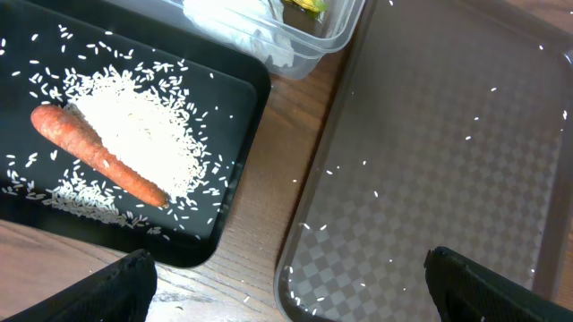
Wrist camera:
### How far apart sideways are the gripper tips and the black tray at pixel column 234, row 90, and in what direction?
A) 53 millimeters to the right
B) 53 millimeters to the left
B)

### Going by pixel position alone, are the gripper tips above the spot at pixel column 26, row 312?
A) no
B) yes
B)

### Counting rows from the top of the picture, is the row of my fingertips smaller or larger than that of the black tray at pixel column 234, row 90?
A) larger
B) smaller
A)

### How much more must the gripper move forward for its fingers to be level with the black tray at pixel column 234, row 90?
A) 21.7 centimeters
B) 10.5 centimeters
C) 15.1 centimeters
A)

